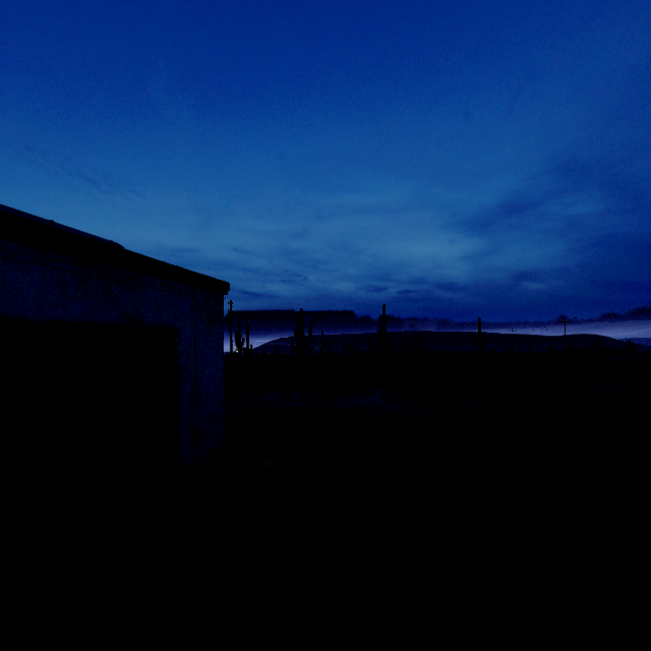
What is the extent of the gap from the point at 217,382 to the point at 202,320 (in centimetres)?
132

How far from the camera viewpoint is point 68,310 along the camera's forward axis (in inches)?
150

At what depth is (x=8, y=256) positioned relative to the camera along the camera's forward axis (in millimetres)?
3254

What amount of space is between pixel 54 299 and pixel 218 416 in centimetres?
376

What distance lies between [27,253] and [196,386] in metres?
3.29

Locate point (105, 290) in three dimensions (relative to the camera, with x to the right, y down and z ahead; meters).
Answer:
(-2.90, -0.46, 4.29)

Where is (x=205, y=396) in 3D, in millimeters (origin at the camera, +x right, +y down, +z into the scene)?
(-2301, 1361, 6266)

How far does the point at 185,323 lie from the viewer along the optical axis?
5.78m

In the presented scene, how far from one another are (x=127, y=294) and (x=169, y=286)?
2.74 ft

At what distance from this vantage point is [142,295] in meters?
4.88

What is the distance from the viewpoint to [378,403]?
18.8m

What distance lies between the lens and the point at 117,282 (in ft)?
14.7

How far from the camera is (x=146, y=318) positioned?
195 inches

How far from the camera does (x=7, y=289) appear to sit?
3.25 meters

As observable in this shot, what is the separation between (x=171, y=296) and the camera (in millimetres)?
5461

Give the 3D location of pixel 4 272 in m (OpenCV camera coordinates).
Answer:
(-3.19, -0.53, 3.23)

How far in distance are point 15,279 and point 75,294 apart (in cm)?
62

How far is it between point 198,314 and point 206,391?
148cm
